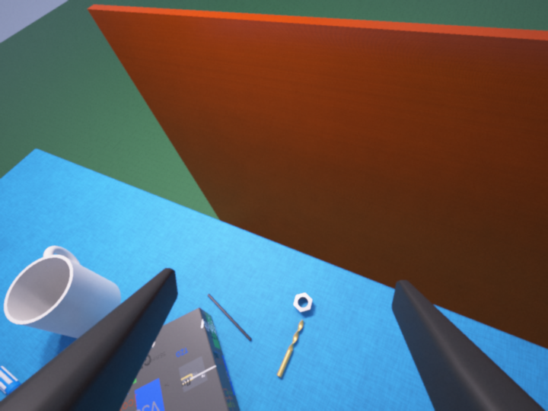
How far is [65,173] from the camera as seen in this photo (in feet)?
1.797

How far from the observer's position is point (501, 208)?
54.0 centimetres

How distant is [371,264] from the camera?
0.993 meters

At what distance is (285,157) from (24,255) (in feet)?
1.764

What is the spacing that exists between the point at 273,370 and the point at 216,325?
8.4 centimetres

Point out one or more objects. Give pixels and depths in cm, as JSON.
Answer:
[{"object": "mug", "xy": [48, 288], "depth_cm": 35.8}, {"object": "screwdriver", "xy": [7, 380], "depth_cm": 33.7}, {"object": "nut", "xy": [301, 297], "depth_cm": 34.1}]

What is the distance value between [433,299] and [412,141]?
2.322ft

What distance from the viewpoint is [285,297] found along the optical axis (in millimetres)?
350

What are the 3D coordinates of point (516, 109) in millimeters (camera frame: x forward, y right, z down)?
(393, 330, -131)

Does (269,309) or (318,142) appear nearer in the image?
(269,309)

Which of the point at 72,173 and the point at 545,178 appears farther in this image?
the point at 72,173

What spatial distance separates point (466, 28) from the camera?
360 mm

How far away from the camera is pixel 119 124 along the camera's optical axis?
2.089 m

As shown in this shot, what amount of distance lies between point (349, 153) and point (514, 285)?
54.2cm

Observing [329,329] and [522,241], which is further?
[522,241]

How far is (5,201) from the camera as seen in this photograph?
0.532m

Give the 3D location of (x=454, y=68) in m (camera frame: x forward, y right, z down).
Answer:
(0.389, 0.243, -0.183)

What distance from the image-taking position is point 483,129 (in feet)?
1.430
